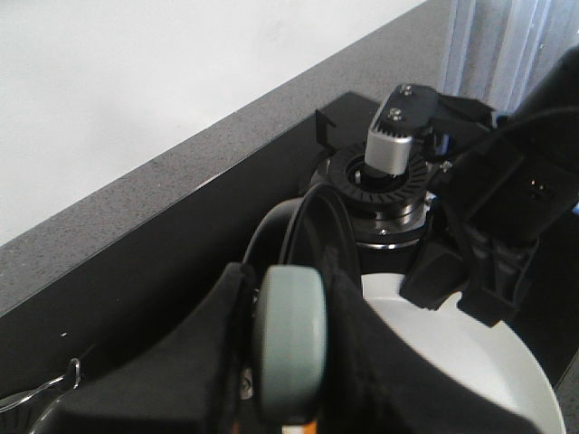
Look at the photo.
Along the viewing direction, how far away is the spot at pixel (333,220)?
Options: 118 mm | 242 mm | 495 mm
242 mm

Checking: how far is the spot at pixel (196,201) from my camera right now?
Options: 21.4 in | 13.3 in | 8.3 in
21.4 in

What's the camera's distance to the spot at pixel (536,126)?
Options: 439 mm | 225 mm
225 mm

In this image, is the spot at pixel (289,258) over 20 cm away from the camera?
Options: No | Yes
No

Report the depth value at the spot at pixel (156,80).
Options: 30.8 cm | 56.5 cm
56.5 cm

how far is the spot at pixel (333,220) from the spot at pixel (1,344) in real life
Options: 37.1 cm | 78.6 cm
37.1 cm

